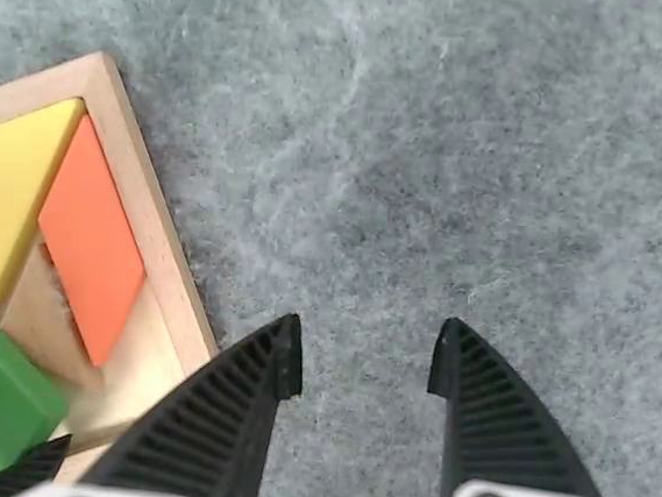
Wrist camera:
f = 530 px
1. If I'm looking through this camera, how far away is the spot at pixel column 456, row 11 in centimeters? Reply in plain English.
It's roughly 16.2cm from the lens.
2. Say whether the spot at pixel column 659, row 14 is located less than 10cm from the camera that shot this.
No
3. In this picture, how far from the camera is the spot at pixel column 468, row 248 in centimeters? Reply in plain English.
Roughly 17.0cm.
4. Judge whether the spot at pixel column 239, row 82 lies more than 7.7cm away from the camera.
Yes
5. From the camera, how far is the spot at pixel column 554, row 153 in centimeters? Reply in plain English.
Somewhere near 16.6cm.
